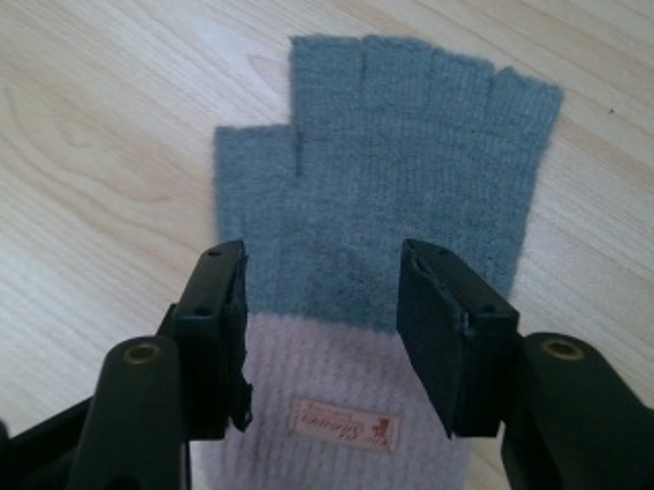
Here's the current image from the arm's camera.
How far back from the lens is the small orange label? Report lengths in inches. Write numbers in words.
Answer:
five inches
